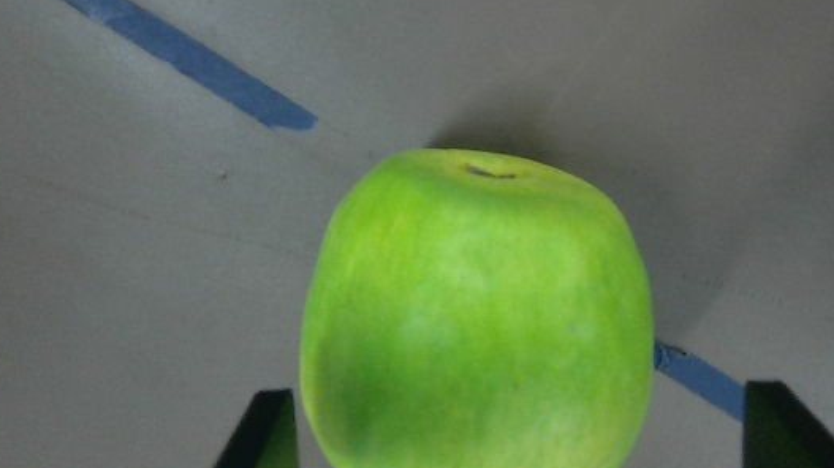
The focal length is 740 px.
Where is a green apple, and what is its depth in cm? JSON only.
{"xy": [477, 370], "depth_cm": 13.7}
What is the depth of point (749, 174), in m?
0.199
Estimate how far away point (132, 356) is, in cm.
22.0
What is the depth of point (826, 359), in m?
0.211
